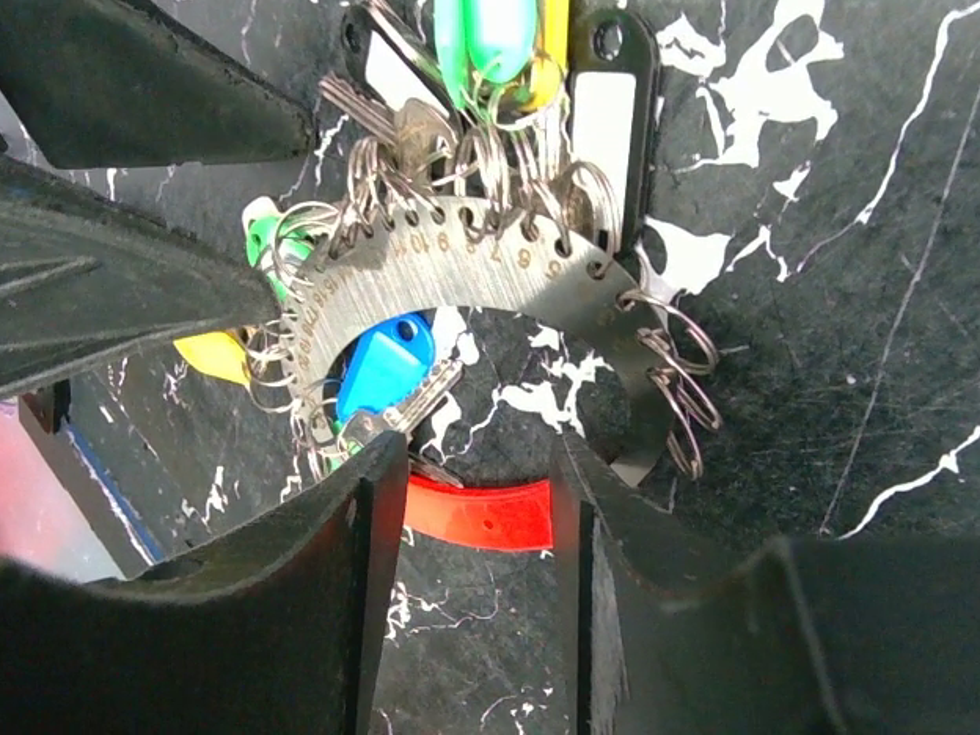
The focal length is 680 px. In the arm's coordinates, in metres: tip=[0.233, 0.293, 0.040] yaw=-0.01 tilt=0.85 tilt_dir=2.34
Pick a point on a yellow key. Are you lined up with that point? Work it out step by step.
Yellow key: pixel (211, 351)
Where the gripper would land if lowered vertically: (540, 412)
Offset right in the picture ~ -0.140 m
Offset up in the picture ~ -0.006 m, ignoring height (the point only appears above the landing spot because of the viewpoint)
Picture right, in the arm's axes = (cos(yaw), sin(yaw)) = (cos(-0.01), sin(-0.01)) = (1.000, -0.010)
Picture up, in the arm's axes = (-sin(yaw), cos(yaw)) = (0.010, 1.000)
Move = offset right * picture right + offset up * picture up = -0.140 * (1.000, -0.010) + (-0.006) * (0.010, 1.000) = (-0.140, -0.005) m
Target = tip + move = (0.233, 0.293) + (-0.140, -0.005) = (0.093, 0.288) m
Distance to move = sqrt((-0.140)**2 + (-0.005)**2) = 0.140 m
Lined up (within 0.02 m)? 0.140 >= 0.02, so no
